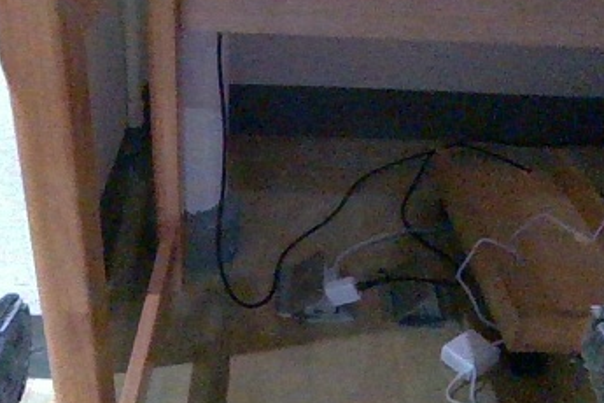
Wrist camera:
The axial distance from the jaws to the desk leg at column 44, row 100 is 283 millimetres.
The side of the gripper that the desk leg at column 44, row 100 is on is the left.
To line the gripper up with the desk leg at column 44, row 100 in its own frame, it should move 120 millimetres to the left and 87 millimetres down.
